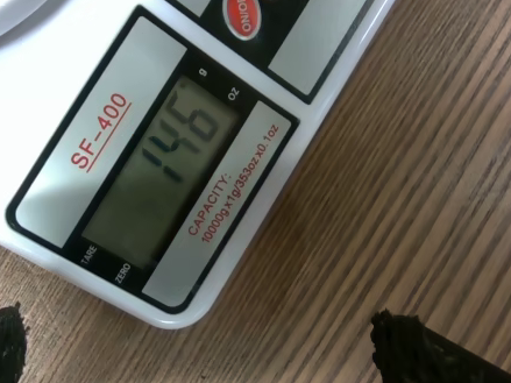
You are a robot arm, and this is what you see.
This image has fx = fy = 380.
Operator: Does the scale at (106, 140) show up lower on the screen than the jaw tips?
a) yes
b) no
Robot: b
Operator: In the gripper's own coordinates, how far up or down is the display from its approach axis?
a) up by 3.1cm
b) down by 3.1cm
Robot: a
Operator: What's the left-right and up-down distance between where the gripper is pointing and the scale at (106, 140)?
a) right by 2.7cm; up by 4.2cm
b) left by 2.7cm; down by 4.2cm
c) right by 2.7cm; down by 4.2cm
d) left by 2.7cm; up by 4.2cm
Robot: d
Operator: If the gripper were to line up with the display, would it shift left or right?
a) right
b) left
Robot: b
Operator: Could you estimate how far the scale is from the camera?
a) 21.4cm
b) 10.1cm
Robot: b
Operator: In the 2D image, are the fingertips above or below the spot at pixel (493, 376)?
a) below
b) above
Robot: b
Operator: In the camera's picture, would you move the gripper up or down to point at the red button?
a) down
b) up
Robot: b
